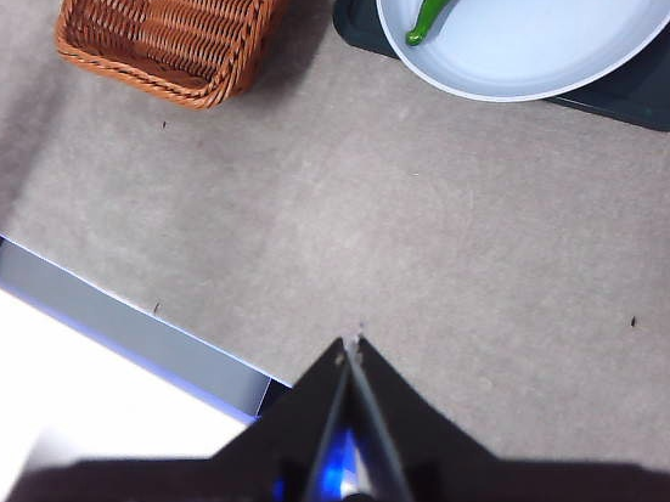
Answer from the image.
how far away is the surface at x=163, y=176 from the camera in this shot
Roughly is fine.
47 centimetres
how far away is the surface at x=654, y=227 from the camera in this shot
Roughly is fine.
32 centimetres
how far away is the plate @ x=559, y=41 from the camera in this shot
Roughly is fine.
35 centimetres
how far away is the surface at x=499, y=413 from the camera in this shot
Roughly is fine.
34 centimetres
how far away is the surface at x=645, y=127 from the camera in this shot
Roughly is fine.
33 centimetres
